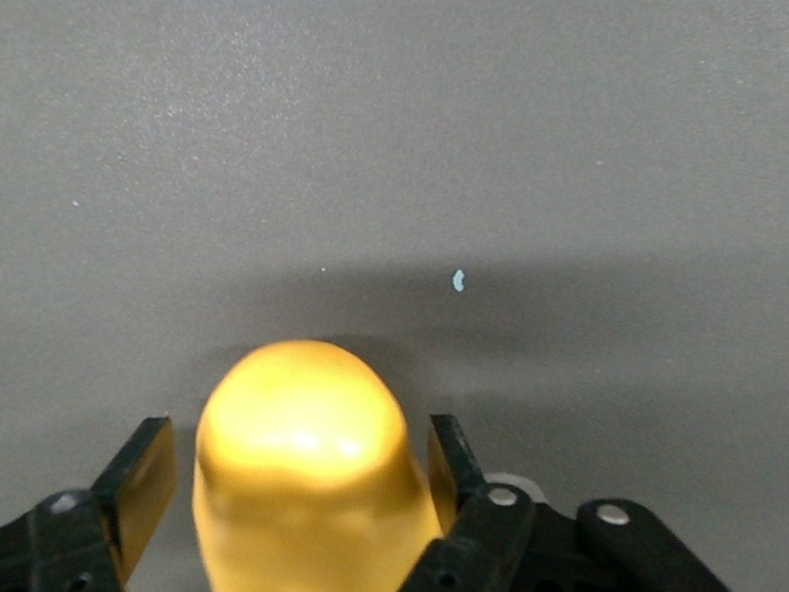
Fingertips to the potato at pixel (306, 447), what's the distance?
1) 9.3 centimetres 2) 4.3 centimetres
2

